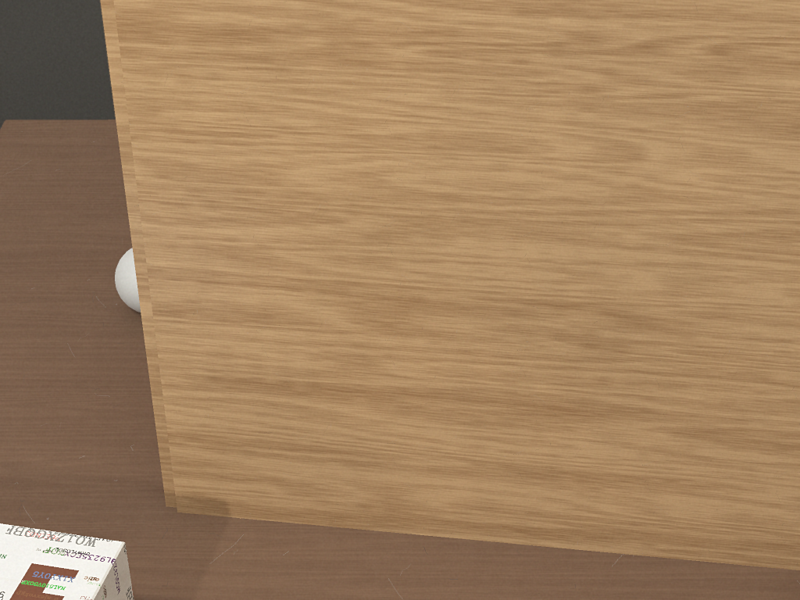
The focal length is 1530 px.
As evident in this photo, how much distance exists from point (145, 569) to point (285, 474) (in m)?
0.081

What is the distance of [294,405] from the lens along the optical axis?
72.2 centimetres

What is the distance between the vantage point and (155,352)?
2.368 ft

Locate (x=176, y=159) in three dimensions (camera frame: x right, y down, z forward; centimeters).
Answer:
(-9.6, -6.0, 65.7)

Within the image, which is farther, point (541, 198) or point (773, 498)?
point (773, 498)

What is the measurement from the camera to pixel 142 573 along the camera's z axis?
73.5 centimetres

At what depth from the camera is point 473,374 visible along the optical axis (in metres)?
0.696

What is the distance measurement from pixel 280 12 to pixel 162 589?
0.286 m

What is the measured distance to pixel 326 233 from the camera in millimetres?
666

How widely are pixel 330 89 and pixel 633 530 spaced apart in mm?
265

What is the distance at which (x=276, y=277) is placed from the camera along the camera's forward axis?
0.683 meters

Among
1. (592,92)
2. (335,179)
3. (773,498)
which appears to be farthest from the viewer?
(773,498)

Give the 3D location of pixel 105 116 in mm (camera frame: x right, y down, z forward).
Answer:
(-507, -315, 2622)

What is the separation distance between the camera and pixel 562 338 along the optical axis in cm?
67.8

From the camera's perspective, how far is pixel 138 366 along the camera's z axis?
2.877ft

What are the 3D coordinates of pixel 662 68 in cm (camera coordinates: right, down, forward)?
(10.3, -9.1, 60.0)

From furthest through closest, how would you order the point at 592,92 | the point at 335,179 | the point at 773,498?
the point at 773,498
the point at 335,179
the point at 592,92

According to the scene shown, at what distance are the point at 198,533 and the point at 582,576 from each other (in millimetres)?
191

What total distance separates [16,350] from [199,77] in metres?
0.319

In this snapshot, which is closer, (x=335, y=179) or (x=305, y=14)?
(x=305, y=14)

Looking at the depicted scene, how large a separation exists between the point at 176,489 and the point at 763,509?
28.6 cm

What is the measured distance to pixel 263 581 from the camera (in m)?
0.730
